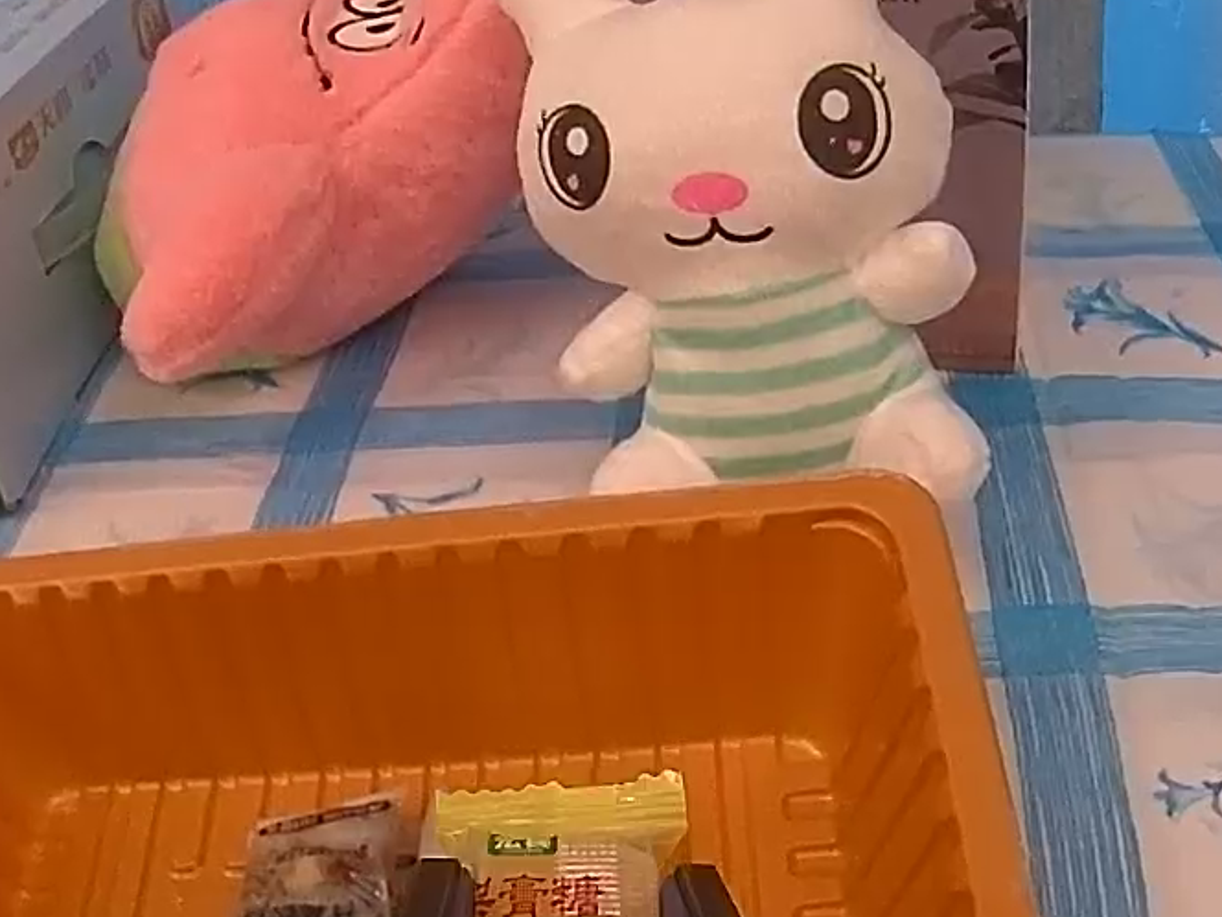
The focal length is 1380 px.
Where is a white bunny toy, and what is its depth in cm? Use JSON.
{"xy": [727, 155], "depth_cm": 34.1}
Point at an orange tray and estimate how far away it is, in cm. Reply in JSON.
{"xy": [52, 761], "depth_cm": 36.1}
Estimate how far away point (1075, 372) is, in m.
0.45
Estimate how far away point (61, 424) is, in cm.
50.4
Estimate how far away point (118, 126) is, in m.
0.55
